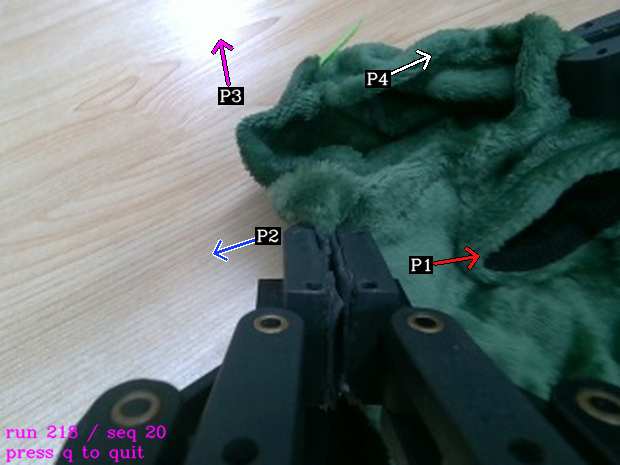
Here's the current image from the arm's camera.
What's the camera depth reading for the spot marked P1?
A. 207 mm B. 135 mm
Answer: B. 135 mm
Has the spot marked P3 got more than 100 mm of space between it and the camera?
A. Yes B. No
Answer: A. Yes
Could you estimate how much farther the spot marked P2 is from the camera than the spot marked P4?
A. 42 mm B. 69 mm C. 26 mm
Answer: A. 42 mm
